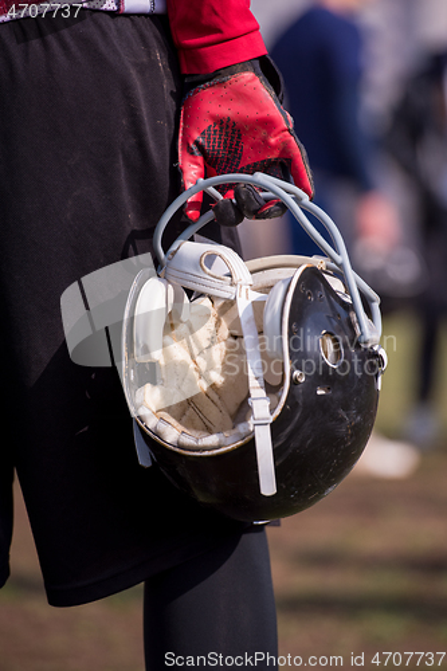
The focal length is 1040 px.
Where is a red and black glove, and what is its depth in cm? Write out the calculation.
Pixel: (239, 136)
Edge pixels: (226, 67), (257, 218)
Span in pixels = sqrt((257 - 226)^2 + (218 - 67)^2) = 154 px
True span: about 14.6 cm
Distance from the camera = focal length * true span / span in pixels = 1040 * 14.6 / 154 = 98.6 cm
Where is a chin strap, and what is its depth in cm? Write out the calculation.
Pixel: (236, 287)
Edge pixels: (202, 244), (274, 491)
Span in pixels = sqrt((274 - 202)^2 + (491 - 244)^2) = 257 px
True span: about 23.5 cm
Distance from the camera = focal length * true span / span in pixels = 1040 * 23.5 / 257 = 95.1 cm
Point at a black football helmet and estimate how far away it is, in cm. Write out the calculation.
Pixel: (251, 364)
Edge pixels: (238, 176), (265, 520)
Span in pixels = sqrt((265 - 238)^2 + (520 - 176)^2) = 345 px
True span: about 31.3 cm
Distance from the camera = focal length * true span / span in pixels = 1040 * 31.3 / 345 = 94.4 cm
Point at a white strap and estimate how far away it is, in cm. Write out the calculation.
Pixel: (258, 393)
Edge pixels: (244, 286), (269, 495)
Span in pixels = sqrt((269 - 244)^2 + (495 - 286)^2) = 210 px
True span: about 18.3 cm
Distance from the camera = focal length * true span / span in pixels = 1040 * 18.3 / 210 = 90.6 cm
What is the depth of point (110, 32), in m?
0.971
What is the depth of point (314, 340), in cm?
91.8
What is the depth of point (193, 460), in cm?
92.7
